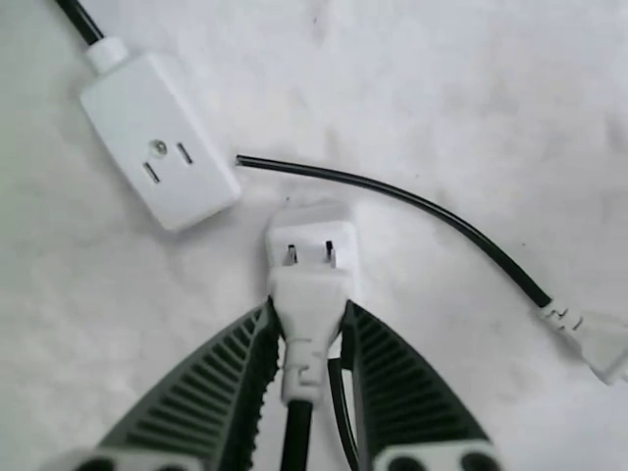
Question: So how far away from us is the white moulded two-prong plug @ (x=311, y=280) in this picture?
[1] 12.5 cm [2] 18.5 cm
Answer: 1

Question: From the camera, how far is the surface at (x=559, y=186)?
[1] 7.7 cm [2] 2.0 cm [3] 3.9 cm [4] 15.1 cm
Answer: 4

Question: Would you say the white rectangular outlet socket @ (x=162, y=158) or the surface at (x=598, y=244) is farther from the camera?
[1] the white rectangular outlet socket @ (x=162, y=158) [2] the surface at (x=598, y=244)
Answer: 2

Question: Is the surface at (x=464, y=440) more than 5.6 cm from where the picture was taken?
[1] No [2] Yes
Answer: 2

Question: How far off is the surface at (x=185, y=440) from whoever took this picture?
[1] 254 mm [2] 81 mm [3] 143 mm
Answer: 2

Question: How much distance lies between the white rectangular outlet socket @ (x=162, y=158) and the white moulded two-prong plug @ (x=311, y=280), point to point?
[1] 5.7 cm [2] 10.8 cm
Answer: 1

